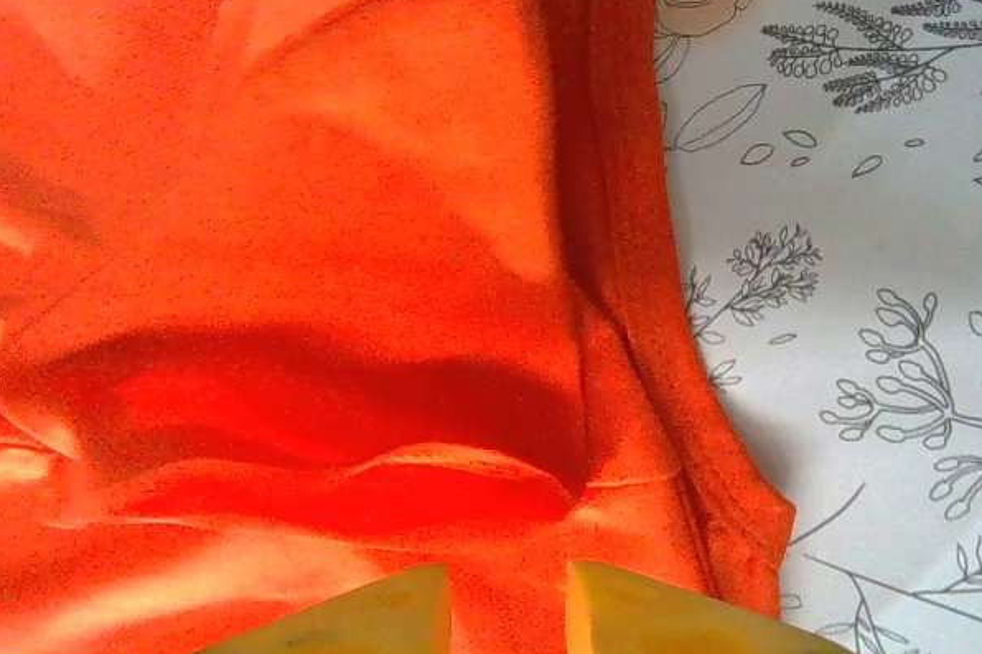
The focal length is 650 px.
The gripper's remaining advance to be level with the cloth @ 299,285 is 7.5 centimeters.
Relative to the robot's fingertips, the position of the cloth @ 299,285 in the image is higher.
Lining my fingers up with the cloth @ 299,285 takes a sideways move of 4.8 centimeters left.
